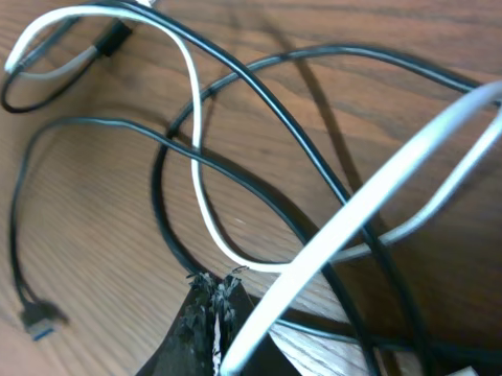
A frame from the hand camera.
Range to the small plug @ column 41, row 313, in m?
Approximately 0.221 m.
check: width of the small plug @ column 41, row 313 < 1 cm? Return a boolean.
False
